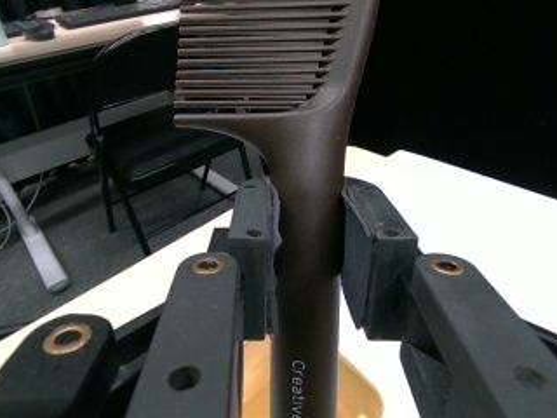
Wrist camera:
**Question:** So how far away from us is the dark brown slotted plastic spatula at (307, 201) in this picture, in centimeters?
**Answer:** 9.7

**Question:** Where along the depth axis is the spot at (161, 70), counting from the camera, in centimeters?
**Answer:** 96.9

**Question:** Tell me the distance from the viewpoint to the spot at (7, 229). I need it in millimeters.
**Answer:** 1571

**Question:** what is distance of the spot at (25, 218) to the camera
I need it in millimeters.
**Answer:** 1443

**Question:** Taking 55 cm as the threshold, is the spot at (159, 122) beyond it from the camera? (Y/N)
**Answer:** Y

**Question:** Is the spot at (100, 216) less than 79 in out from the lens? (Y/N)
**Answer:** Y

